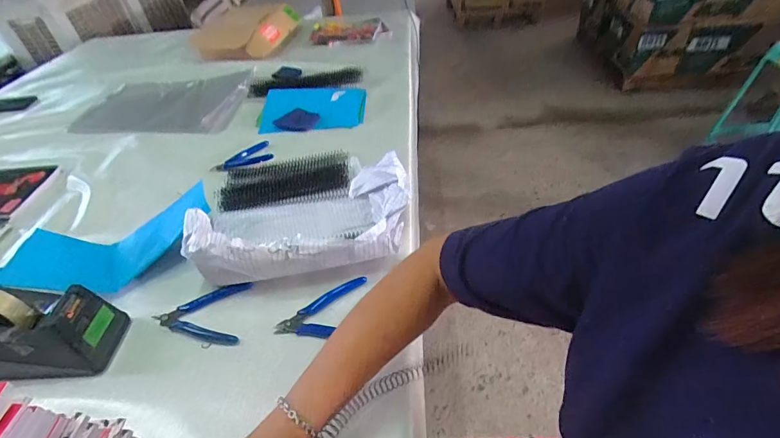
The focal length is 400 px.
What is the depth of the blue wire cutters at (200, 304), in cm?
50.9
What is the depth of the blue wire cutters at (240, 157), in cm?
76.2
